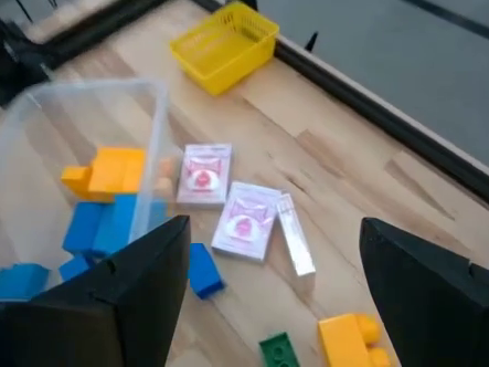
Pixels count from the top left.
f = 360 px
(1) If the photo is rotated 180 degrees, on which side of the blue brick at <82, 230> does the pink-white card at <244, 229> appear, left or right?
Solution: left
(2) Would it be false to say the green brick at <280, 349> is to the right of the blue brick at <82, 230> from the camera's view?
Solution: no
